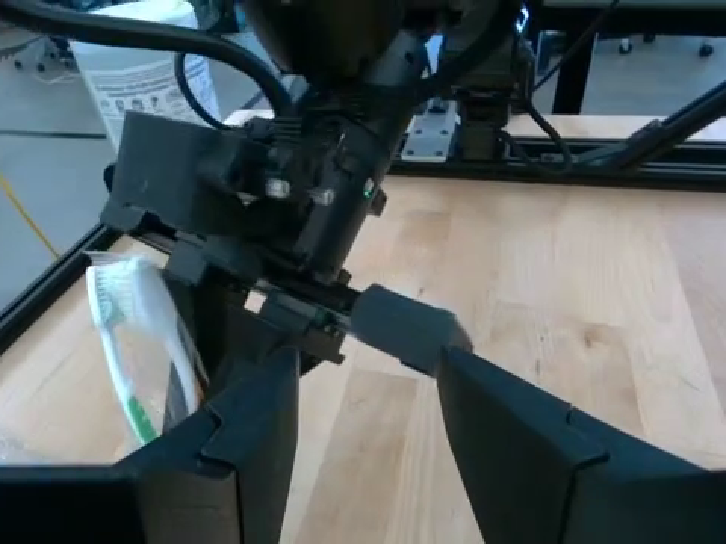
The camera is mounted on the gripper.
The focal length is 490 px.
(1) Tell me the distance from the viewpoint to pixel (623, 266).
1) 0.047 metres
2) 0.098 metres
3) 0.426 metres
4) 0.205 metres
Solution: 3) 0.426 metres
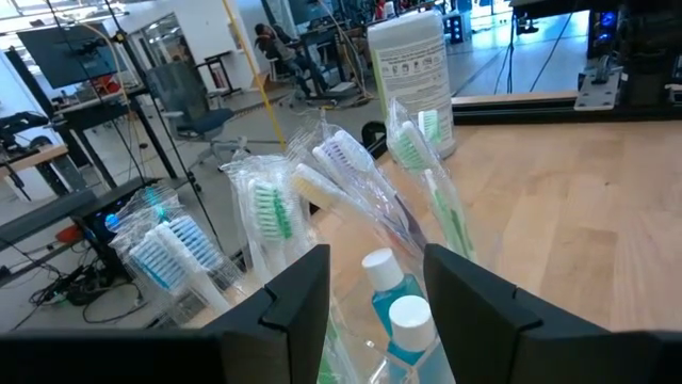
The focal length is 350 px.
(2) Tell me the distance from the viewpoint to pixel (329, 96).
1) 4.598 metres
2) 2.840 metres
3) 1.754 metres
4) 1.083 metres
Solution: 1) 4.598 metres
